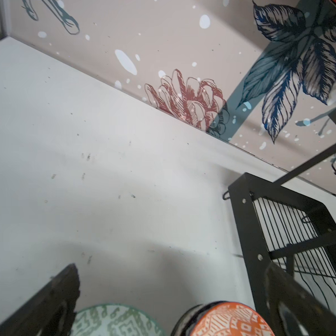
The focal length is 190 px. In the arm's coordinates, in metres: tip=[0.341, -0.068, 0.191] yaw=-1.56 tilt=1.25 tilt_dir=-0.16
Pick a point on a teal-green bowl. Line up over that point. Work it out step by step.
Teal-green bowl: pixel (111, 322)
Where the gripper would land: (121, 299)
Offset right in the picture ≈ -0.003 m
Offset up in the picture ≈ -0.014 m
Picture right, in the arm's axes = (cos(yaw), sin(yaw)) = (cos(-1.56), sin(-1.56)) = (0.011, -1.000)
Picture up, in the arm's axes = (-sin(yaw), cos(yaw)) = (1.000, 0.011)
Move = offset right × picture right + offset up × picture up = -0.003 × (0.011, -1.000) + (-0.014) × (1.000, 0.011) = (-0.014, 0.003) m
New position = tip + move = (0.341, -0.068) + (-0.014, 0.003) = (0.327, -0.065) m
Length of the move = √((-0.014)² + 0.003²) = 0.014 m
Lined up already (within 0.02 m)? 0.014 < 0.02, so yes
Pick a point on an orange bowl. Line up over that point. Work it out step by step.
Orange bowl: pixel (228, 320)
Where the gripper would land: (121, 299)
Offset right in the picture ≈ 0.098 m
Offset up in the picture ≈ -0.010 m
Picture right, in the arm's axes = (cos(yaw), sin(yaw)) = (cos(-1.56), sin(-1.56)) = (0.011, -1.000)
Picture up, in the arm's axes = (-sin(yaw), cos(yaw)) = (1.000, 0.011)
Move = offset right × picture right + offset up × picture up = 0.098 × (0.011, -1.000) + (-0.010) × (1.000, 0.011) = (-0.009, -0.098) m
New position = tip + move = (0.341, -0.068) + (-0.009, -0.098) = (0.332, -0.166) m
Length of the move = √((-0.009)² + (-0.098)²) = 0.098 m
Lined up already (within 0.02 m)? 0.098 ≥ 0.02, so no
